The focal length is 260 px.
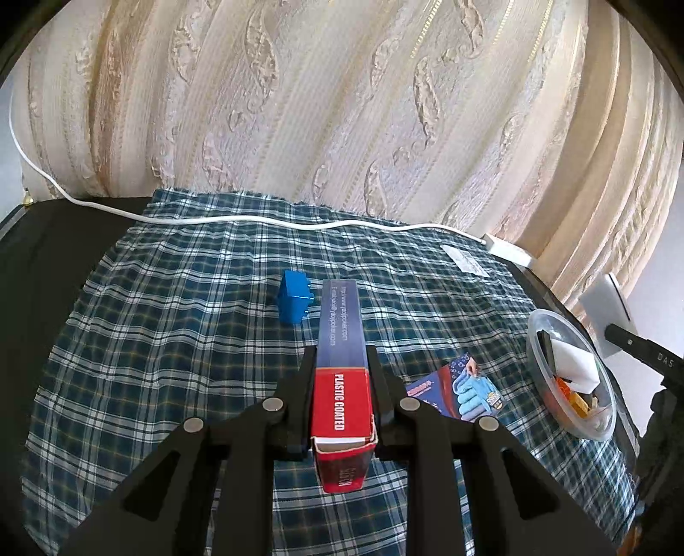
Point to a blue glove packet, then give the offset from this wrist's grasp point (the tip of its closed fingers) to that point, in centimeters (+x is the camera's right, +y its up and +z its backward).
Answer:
(459, 391), offset (9.1, -4.4, -3.9)

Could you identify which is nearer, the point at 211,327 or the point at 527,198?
the point at 211,327

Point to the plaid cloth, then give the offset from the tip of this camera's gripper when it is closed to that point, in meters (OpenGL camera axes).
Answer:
(171, 342), offset (-0.122, -0.007, -0.032)

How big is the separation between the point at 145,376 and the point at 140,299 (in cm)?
7.7

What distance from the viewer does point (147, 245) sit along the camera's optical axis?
23.0 cm

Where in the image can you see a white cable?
[257,220]

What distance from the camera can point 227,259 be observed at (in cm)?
25.5

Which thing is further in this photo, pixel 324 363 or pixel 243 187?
pixel 243 187

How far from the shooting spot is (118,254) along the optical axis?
0.669 ft

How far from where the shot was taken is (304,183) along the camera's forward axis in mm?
371

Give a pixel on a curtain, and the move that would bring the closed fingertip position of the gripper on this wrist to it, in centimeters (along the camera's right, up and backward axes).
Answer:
(342,107), offset (0.7, 26.2, -15.0)

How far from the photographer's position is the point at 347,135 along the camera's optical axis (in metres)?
0.314

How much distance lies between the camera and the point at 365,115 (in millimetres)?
317

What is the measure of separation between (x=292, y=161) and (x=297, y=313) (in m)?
0.239

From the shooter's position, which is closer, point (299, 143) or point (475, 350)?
point (475, 350)

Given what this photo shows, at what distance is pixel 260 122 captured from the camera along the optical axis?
29.0 centimetres

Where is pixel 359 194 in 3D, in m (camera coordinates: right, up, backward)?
(0.036, 0.148, -0.411)

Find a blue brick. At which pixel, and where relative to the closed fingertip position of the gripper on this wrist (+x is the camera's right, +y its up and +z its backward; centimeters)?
(294, 303), offset (-3.3, 2.1, -7.3)

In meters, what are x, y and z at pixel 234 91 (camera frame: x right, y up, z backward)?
(-0.132, 0.250, -0.250)

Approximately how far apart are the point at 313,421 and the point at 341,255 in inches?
10.19

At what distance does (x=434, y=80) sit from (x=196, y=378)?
0.453 m

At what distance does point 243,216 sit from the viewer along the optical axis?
0.319 meters
